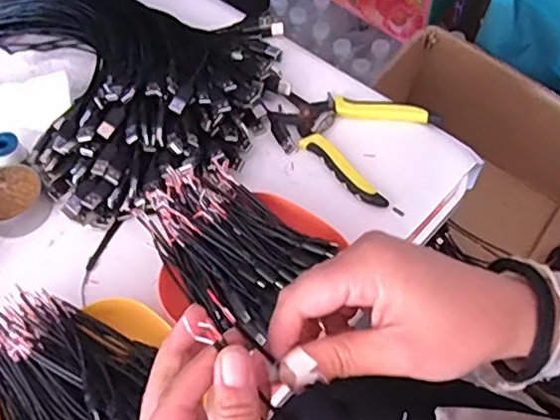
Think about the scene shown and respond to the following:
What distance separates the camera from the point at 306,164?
0.538 meters

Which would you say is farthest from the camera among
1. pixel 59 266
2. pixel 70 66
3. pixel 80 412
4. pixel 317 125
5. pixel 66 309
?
pixel 70 66

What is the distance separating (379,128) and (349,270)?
307 millimetres

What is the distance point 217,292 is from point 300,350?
163 millimetres

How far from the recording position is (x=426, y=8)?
0.912 meters

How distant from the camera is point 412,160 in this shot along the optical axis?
52.5cm

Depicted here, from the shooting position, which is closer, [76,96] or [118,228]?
[118,228]

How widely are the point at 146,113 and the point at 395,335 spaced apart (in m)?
0.355

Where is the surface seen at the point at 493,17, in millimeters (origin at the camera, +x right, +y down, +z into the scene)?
(273, -245, 742)

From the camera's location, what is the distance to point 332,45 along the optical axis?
3.362ft

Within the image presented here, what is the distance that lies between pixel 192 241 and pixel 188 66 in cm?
20.5

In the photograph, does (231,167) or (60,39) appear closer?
(231,167)

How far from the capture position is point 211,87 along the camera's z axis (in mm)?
543

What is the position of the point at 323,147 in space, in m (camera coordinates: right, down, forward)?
(0.040, -0.058, 0.535)

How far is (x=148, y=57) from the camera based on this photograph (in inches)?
22.58

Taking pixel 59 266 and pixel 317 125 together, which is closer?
pixel 59 266

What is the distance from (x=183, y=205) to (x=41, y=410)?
183 millimetres

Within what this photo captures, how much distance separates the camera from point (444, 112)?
33.35 inches

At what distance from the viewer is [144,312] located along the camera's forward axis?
443mm

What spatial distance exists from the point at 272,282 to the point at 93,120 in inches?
9.48

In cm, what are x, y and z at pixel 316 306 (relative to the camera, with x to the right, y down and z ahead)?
(1.7, 4.5, 27.0)

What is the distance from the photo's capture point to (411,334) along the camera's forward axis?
26.5 cm

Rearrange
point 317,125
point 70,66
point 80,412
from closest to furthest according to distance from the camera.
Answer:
point 80,412, point 317,125, point 70,66
